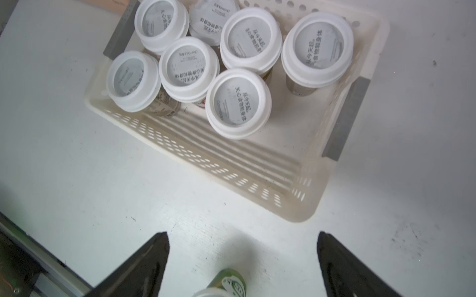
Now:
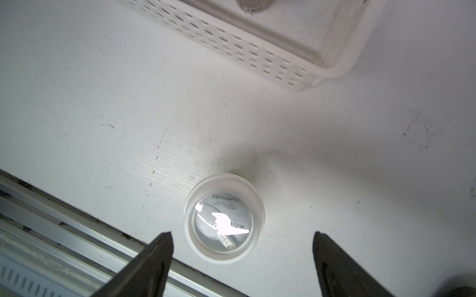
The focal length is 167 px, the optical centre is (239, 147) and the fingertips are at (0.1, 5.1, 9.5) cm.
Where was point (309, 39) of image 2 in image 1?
[293, 152]
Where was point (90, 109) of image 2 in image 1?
[119, 203]
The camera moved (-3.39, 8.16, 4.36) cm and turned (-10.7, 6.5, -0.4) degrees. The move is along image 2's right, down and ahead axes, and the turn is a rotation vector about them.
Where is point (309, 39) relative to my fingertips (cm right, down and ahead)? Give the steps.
In image 1: (293, 152)
Lens distortion: small, but non-square pixels can throw off triangulation
Estimated depth ≈ 19.8 cm
Right of the camera ≈ 8.3 cm
Down from the camera ≈ -11.9 cm
Offset = (right, down, depth) − fingertips = (8.3, -11.9, 19.8) − (0.1, 5.1, 9.5) = (8.2, -17.0, 10.3) cm
Would closing now pinch that exact spot? no
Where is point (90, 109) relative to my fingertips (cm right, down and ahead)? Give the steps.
In image 1: (119, 203)
Lens distortion: small, but non-square pixels can throw off triangulation
Estimated depth ≈ 21.8 cm
Right of the camera ≈ -19.6 cm
Down from the camera ≈ -4.7 cm
Offset = (right, down, depth) − fingertips = (-19.6, -4.7, 21.8) − (0.1, 5.1, 9.5) = (-19.7, -9.8, 12.3) cm
Would closing now pinch that exact spot? no
